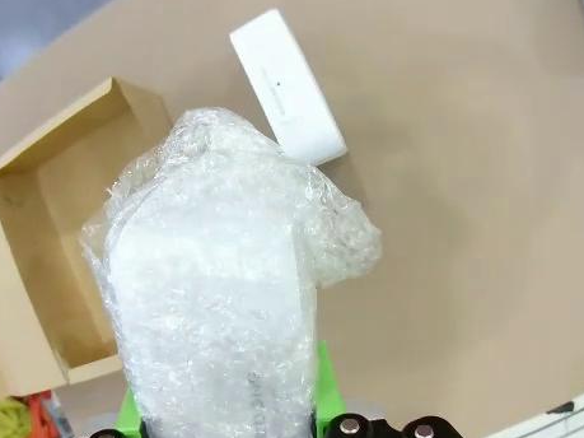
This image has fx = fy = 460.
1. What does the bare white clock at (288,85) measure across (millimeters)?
It's about 49 mm across.
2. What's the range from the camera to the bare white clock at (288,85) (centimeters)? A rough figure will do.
36 cm, roughly.
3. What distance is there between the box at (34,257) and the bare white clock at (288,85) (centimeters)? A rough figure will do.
Looks like 32 cm.
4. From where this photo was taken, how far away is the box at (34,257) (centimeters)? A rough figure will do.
The box at (34,257) sits about 47 cm away.
